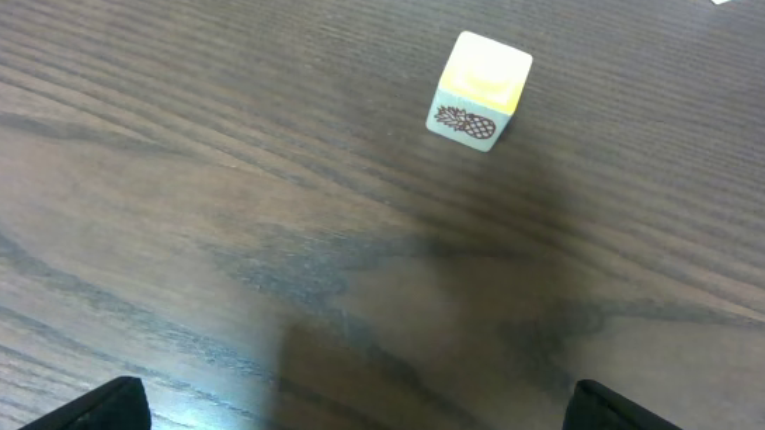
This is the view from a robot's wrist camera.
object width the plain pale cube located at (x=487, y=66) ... 30 mm
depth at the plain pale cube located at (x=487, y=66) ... 171 mm
